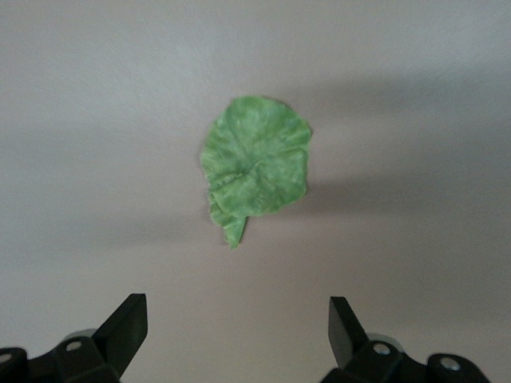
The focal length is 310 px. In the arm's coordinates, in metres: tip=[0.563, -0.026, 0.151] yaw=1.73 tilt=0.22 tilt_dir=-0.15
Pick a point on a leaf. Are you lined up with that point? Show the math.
Leaf: at (254, 155)
Spot straight below the gripper: (257, 212)
Offset right in the image ≈ -0.001 m
Offset up in the image ≈ 0.057 m
Image right, in the arm's axes = (cos(yaw), sin(yaw)) = (cos(1.73), sin(1.73)) = (-0.159, 0.987)
Image up, in the arm's axes = (-sin(yaw), cos(yaw)) = (-0.987, -0.159)
Move = offset right * image right + offset up * image up = -0.001 * (-0.159, 0.987) + 0.057 * (-0.987, -0.159) = (-0.056, -0.010) m
Goal = tip + move = (0.563, -0.026) + (-0.056, -0.010) = (0.507, -0.036) m
Length of the move = sqrt((-0.056)^2 + (-0.010)^2) = 0.057 m
Lined up (within 0.02 m)? 0.057 >= 0.02, so no
